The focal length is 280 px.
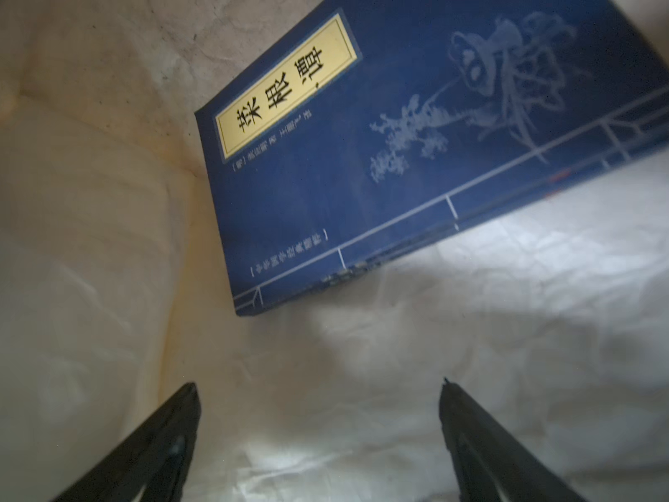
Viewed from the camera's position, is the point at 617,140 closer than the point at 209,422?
Yes

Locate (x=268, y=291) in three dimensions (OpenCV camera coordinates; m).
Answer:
(-0.033, 0.019, 0.140)

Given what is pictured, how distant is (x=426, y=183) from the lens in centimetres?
11.7

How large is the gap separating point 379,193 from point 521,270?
70mm

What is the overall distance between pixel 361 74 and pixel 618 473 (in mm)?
173

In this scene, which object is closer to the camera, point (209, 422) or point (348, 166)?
point (348, 166)

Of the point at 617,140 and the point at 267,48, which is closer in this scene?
the point at 617,140

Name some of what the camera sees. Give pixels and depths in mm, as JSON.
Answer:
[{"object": "book", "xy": [408, 151], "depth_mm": 120}]

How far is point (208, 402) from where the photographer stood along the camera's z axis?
17.6 centimetres

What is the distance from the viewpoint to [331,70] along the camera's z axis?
0.138m

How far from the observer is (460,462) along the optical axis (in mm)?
92

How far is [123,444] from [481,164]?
137 millimetres

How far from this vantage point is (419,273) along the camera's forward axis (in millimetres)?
145

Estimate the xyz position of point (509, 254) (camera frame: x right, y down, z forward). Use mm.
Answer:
(78, 1, 130)

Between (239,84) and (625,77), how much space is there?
0.169 meters

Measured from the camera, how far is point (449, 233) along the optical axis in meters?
0.117

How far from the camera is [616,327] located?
0.110 meters

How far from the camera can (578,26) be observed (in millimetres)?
102
